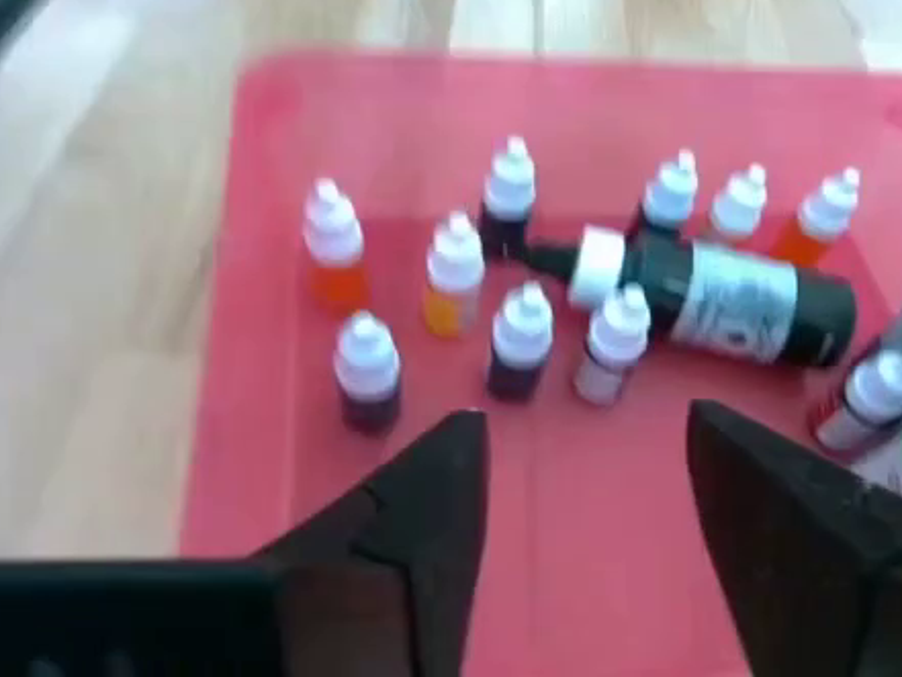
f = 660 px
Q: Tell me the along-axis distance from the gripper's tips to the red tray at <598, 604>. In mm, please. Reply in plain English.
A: Moving straight along its axis, the tool tip reaches the level of the red tray at <598, 604> after 51 mm.
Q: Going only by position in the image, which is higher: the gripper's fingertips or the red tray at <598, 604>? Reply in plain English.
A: In the image, the gripper's fingertips appear higher than the red tray at <598, 604>.
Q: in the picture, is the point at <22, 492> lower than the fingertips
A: Yep.
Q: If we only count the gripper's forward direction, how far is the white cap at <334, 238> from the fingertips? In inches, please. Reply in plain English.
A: Projected onto the approach axis, the distance from the fingertips to the white cap at <334, 238> comes to 3.8 in.
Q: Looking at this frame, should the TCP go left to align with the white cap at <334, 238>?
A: Yep.
